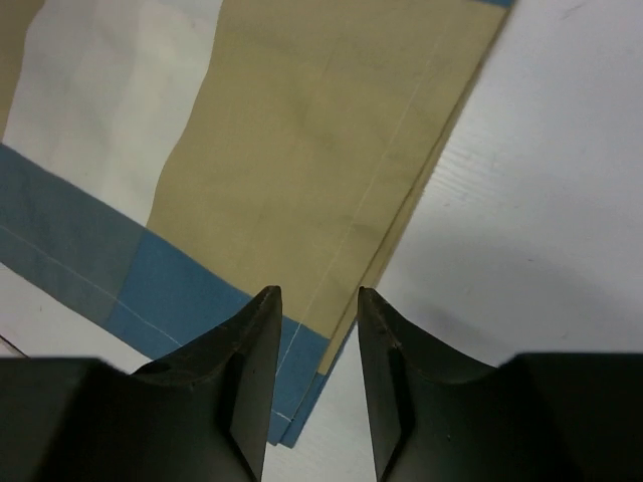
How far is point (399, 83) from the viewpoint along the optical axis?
8.34 inches

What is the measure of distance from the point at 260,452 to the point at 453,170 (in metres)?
0.167

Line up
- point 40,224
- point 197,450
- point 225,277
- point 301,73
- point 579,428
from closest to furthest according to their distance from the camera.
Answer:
point 579,428, point 197,450, point 301,73, point 225,277, point 40,224

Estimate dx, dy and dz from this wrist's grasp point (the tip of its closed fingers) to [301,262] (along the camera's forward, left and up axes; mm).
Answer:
(87, 10, 7)

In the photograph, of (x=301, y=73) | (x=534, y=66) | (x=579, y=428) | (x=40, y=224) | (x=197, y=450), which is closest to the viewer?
(x=579, y=428)

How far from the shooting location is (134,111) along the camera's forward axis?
251mm

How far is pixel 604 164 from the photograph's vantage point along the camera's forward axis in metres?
0.193

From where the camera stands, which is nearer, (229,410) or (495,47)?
(229,410)

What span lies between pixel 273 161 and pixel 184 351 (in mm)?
166

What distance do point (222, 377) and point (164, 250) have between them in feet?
0.691

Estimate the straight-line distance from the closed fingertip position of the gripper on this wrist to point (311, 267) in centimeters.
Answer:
8.6

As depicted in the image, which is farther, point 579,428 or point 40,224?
point 40,224

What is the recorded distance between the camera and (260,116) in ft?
0.770

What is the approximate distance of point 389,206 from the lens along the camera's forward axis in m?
0.219

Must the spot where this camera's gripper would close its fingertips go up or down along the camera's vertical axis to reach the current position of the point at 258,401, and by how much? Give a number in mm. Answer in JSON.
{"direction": "down", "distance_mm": 21}

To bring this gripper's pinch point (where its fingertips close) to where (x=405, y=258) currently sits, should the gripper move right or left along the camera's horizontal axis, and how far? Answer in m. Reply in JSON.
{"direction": "right", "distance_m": 0.049}

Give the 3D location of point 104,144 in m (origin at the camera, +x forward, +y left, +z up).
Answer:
(0.259, 0.141, 0.063)

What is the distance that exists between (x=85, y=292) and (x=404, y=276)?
0.732 feet

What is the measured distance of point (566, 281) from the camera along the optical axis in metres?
0.201

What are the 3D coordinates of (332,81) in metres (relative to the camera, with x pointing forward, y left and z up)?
(0.221, -0.008, 0.089)

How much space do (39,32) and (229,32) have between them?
143 millimetres

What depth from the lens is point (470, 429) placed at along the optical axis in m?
0.044

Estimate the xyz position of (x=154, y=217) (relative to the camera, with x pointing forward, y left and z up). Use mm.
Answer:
(261, 108, 15)

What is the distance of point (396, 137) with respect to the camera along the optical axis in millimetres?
215

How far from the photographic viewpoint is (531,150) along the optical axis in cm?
20.1

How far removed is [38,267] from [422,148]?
283 mm

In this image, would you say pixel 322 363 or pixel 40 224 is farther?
pixel 40 224
